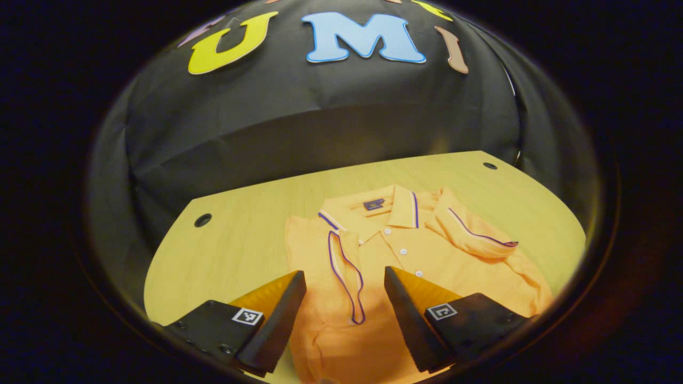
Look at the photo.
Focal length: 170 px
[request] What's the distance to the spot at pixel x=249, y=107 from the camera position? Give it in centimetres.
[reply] 35.7cm
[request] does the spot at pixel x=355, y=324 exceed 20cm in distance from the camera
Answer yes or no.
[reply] No
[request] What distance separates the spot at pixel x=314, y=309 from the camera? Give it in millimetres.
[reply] 136mm
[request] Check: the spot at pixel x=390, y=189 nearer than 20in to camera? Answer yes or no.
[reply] Yes
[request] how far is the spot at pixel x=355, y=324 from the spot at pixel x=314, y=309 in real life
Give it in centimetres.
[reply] 4.5cm
